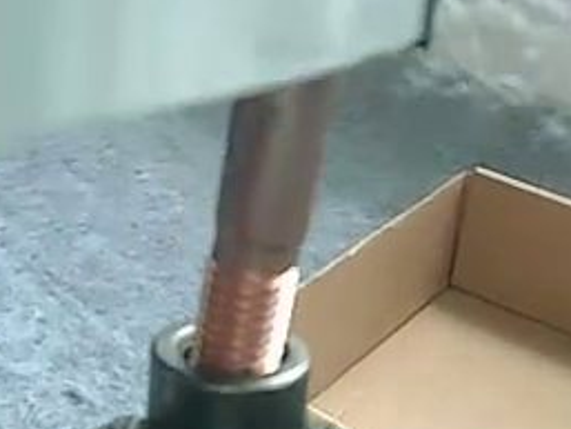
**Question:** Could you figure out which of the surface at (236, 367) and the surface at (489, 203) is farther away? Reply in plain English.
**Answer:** Comparing the surface at (489, 203) and the surface at (236, 367), the more distant object is the surface at (489, 203).

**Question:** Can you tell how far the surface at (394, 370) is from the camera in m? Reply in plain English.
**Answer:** From the lens, the surface at (394, 370) is about 0.338 m away.

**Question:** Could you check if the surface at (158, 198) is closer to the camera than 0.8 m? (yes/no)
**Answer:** yes

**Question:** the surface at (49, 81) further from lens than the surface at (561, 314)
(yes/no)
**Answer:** no

